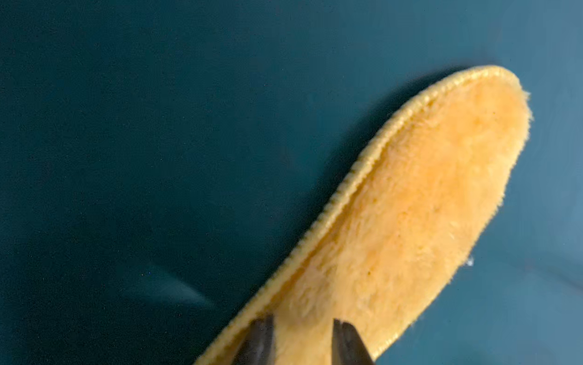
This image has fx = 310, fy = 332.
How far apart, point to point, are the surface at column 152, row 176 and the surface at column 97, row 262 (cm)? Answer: Around 2.1cm, point to point.
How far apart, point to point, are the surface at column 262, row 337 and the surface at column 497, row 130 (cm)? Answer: Around 12.5cm, point to point.
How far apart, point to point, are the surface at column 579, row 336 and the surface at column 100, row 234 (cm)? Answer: Around 48.3cm, point to point.
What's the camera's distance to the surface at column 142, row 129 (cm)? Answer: Its depth is about 6.8cm.
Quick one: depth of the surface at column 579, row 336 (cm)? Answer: It's about 34.5cm away.
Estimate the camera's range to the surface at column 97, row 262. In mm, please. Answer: Somewhere near 70mm.
